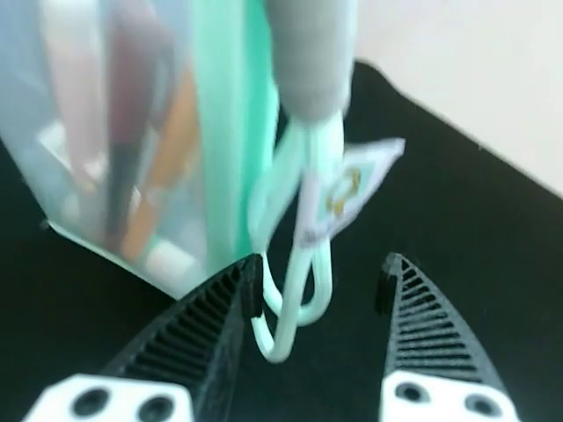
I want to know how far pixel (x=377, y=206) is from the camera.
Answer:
It's 324 mm away.
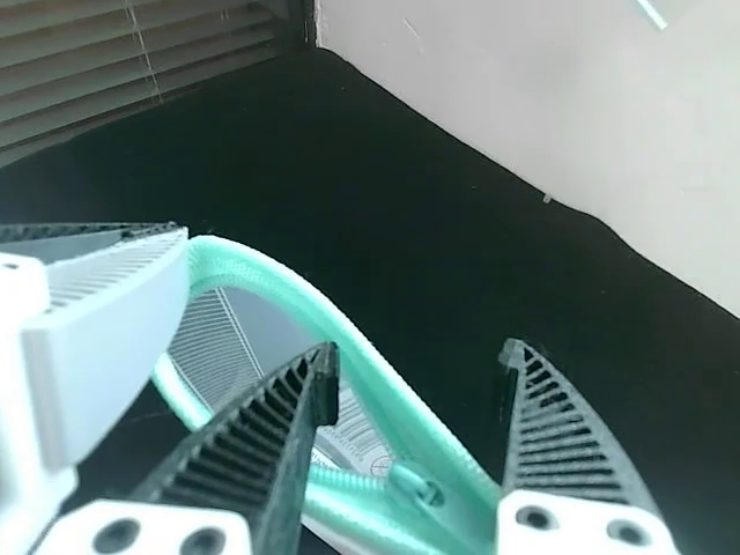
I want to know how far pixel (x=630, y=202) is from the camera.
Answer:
It's 369 mm away.
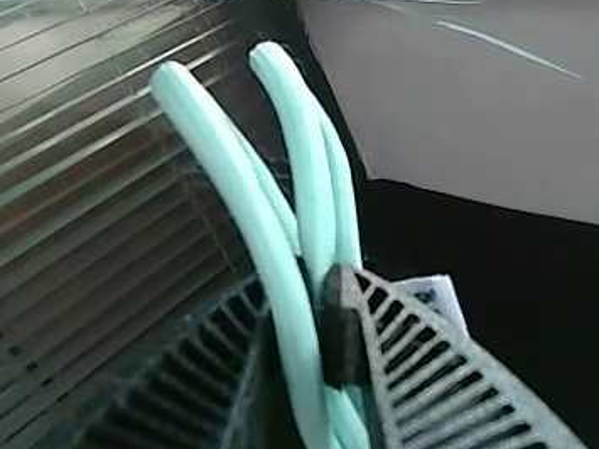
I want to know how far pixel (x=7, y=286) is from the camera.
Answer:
It's 648 mm away.
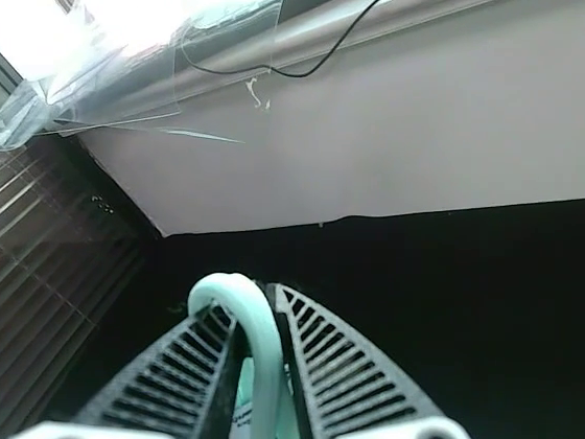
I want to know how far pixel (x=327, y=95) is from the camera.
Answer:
It's 473 mm away.
